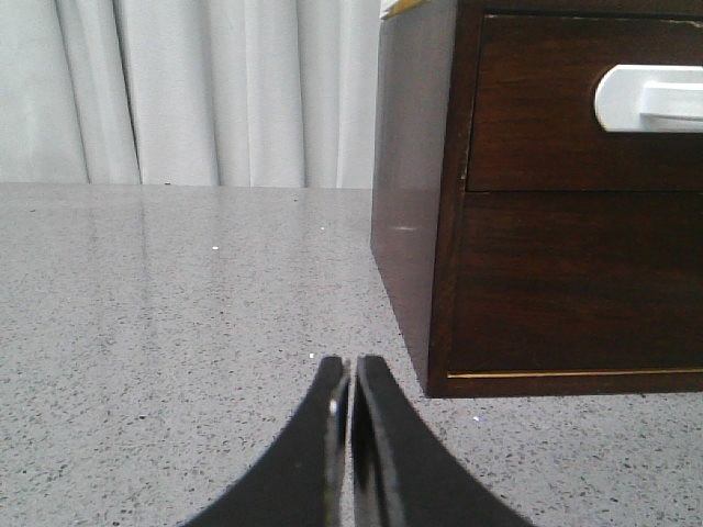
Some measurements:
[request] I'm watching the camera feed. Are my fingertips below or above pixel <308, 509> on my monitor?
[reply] above
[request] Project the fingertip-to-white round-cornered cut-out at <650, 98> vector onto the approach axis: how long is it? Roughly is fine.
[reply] 0.15 m
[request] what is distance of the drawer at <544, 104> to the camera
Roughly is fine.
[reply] 0.25 m
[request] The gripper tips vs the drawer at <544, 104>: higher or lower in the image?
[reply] lower
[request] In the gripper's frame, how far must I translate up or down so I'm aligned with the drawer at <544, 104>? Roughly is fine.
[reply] up by 0.04 m
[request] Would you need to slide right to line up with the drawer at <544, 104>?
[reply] yep
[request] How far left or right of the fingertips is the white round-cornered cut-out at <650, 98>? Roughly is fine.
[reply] right by 0.14 m
